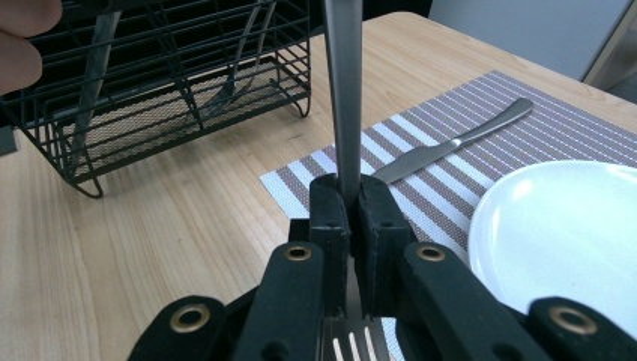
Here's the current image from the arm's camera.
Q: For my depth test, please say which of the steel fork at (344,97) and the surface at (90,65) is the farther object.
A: Looks like the surface at (90,65).
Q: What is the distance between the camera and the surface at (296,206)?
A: Close to 9.5in.
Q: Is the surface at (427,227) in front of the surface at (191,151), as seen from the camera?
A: yes
